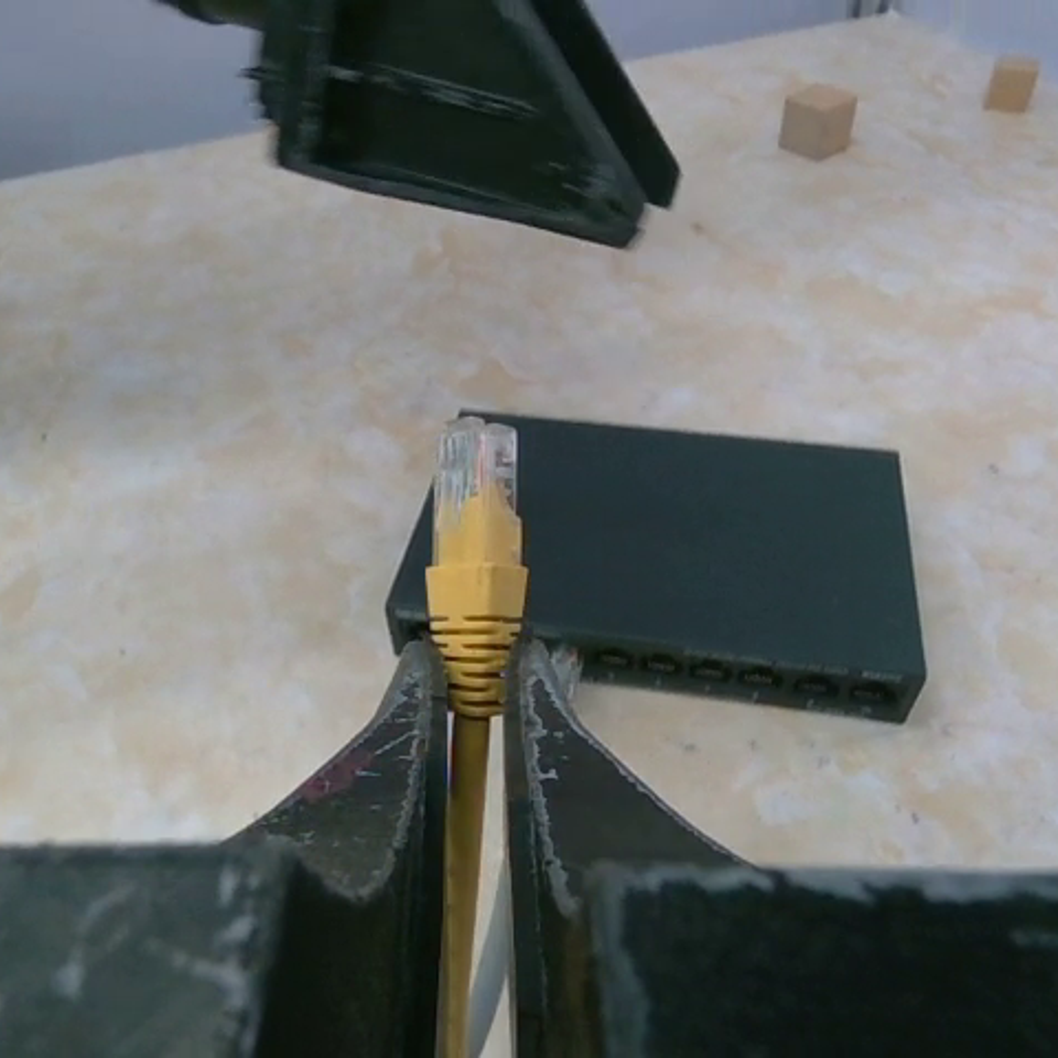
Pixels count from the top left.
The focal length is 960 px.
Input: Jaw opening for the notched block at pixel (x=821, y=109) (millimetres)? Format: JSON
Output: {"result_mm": 41}
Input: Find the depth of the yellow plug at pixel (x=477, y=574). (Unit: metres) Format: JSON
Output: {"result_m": 0.136}
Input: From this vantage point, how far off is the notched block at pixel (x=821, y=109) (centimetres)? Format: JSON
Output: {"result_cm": 53.8}
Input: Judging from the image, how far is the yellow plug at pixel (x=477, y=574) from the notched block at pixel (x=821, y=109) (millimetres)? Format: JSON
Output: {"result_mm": 505}
